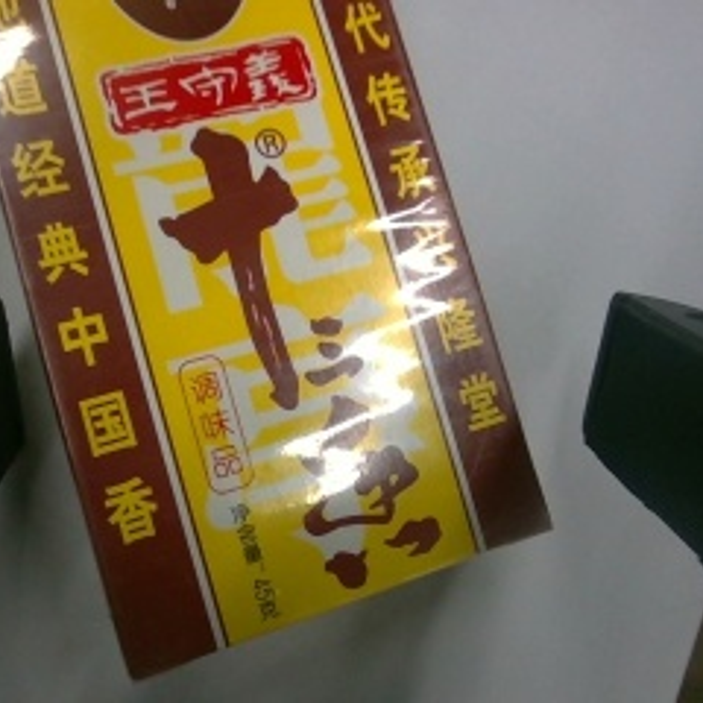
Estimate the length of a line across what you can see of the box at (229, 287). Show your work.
Actual span ≈ 5.7 cm
Endpoints: (39, 340), (457, 224)
Span in the image = √((457 − 39)² + (340 − 224)²) = 434 px
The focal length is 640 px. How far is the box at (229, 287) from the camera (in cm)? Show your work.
Distance from the camera = focal length × actual span ÷ span in the image = 640 × 5.7 ÷ 434 = 8.4 cm
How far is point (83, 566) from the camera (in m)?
0.096
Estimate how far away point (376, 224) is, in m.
0.085
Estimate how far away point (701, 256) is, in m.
0.122
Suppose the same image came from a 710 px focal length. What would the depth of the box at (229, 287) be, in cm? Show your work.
Distance from the camera = focal length × actual span ÷ span in the image = 710 × 5.7 ÷ 434 = 9.3 cm
